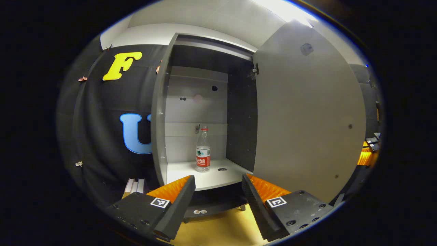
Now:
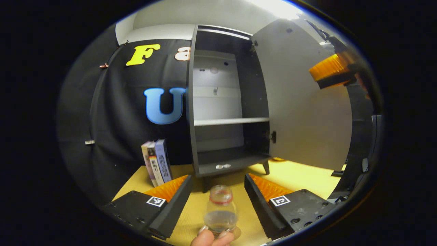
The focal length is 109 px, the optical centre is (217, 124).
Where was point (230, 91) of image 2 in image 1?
[215, 127]
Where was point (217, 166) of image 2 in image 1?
[195, 211]
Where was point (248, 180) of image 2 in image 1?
on the gripper
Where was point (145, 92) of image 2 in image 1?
[121, 117]
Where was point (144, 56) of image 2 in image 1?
[122, 68]
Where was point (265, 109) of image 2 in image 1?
[249, 163]
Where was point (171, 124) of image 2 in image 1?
[149, 154]
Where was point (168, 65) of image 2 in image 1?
[148, 83]
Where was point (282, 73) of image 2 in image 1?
[283, 134]
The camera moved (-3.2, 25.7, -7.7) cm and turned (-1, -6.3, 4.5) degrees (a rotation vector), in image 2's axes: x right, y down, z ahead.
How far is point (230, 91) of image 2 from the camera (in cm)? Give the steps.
Same point in image 1: (215, 127)
Lens distortion: too large to triangulate
Estimated depth: about 70.4 cm
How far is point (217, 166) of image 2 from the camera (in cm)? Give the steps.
Same point in image 1: (195, 211)
Lens distortion: too large to triangulate
Estimated depth: about 42.3 cm
